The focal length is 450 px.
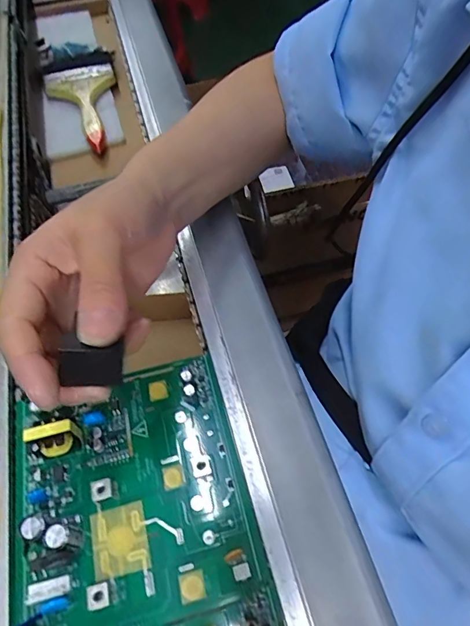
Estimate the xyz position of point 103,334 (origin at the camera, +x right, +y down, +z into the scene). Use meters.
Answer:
(-0.054, 0.009, 0.184)

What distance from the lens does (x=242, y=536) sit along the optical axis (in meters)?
0.229

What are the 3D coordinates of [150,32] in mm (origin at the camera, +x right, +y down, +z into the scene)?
(-104, -343, 546)

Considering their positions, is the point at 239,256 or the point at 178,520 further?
the point at 239,256

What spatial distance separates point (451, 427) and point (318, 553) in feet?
0.289

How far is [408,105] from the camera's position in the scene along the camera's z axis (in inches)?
10.00

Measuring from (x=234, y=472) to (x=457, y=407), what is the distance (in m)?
0.119

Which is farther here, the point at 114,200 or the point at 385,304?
the point at 385,304

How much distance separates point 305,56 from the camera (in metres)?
0.309

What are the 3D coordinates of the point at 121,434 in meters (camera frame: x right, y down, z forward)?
(-0.066, 0.071, 0.260)

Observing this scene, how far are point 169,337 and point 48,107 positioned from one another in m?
0.379

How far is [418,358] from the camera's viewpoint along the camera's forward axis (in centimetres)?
21.9

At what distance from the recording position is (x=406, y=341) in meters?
0.229

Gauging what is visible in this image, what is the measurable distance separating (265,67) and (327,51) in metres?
0.082

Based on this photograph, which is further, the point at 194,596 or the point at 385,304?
the point at 385,304

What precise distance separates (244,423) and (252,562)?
0.069 metres

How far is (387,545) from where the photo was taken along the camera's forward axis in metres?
0.287

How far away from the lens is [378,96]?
273 millimetres

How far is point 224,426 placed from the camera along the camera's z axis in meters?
0.261

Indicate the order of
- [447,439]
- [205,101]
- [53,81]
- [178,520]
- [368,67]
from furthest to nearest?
1. [53,81]
2. [205,101]
3. [368,67]
4. [178,520]
5. [447,439]

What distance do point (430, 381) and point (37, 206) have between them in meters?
0.389

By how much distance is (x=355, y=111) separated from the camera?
0.290m

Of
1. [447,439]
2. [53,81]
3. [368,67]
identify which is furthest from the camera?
[53,81]
